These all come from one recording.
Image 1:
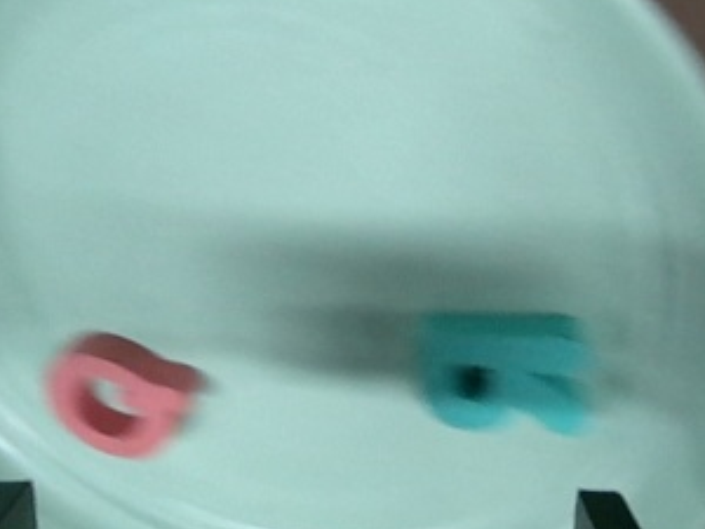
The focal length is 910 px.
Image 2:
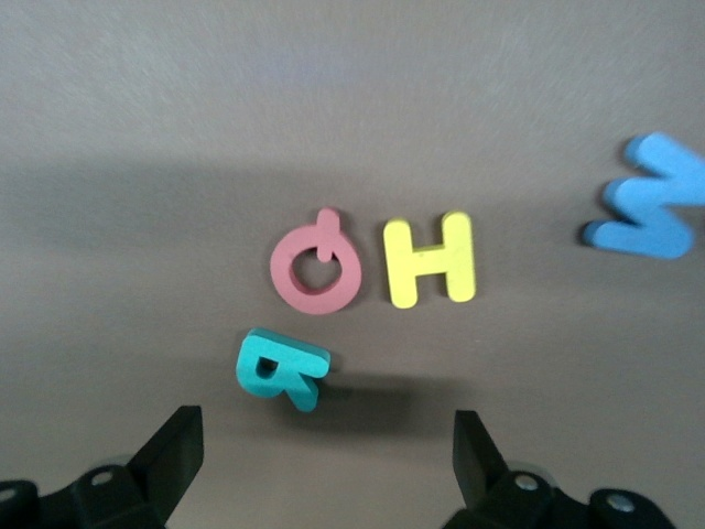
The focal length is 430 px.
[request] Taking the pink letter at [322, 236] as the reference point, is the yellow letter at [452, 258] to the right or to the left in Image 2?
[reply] Right
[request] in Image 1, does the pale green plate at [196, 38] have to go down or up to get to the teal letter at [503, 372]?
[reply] Down
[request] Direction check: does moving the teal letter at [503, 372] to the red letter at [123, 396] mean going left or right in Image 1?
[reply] Left
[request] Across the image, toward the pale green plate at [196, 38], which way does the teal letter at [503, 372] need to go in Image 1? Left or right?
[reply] Left
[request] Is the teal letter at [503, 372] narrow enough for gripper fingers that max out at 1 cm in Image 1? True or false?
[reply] False
